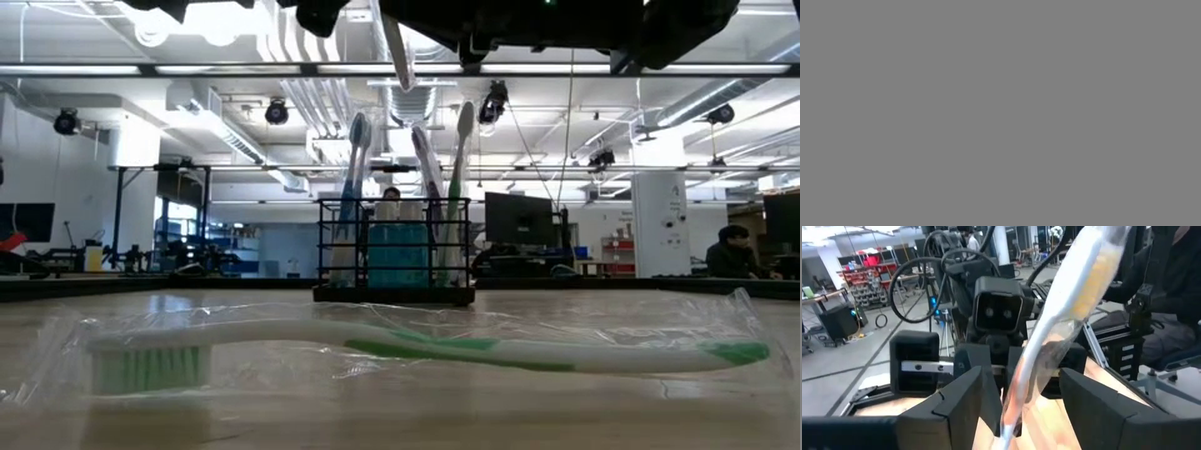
the spot at (1060, 408) observed depth: 54.7 centimeters
the spot at (903, 403) camera range: 60.9 centimeters
the spot at (947, 409) depth estimate: 6.2 centimeters
